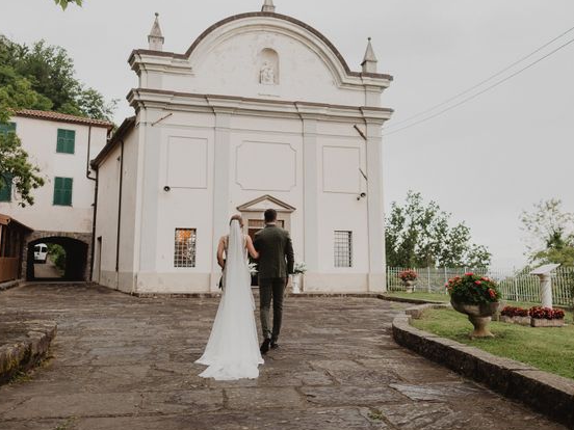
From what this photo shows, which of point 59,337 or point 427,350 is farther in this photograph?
point 59,337

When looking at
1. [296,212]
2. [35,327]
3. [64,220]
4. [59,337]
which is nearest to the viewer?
[35,327]

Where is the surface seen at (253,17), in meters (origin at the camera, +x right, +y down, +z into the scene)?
(-1.28, -7.49, 19.53)

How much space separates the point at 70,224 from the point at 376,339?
882 inches

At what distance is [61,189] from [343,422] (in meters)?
25.9

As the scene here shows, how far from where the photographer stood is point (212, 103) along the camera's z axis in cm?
1866

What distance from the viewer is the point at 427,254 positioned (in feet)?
93.0

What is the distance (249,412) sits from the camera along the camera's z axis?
12.5ft

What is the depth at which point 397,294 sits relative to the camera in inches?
731

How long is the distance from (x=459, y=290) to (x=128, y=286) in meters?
13.8

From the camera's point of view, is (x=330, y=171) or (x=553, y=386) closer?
(x=553, y=386)

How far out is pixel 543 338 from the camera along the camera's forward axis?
7250mm

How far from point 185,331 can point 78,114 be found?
33433mm

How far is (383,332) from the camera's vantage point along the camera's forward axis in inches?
332

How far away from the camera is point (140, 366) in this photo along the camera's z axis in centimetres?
551

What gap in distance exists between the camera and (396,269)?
22.7 metres

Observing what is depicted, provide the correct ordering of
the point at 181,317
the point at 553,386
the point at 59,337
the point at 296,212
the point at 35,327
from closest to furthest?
the point at 553,386, the point at 35,327, the point at 59,337, the point at 181,317, the point at 296,212

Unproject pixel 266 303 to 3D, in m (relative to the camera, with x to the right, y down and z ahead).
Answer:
(-0.25, 1.11, 6.46)

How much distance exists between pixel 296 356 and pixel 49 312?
22.7ft

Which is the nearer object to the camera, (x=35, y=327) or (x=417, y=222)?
(x=35, y=327)

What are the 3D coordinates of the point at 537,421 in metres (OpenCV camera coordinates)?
(1.81, 1.49, 3.75)

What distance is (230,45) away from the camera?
19462 mm

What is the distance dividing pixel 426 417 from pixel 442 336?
3.73 metres
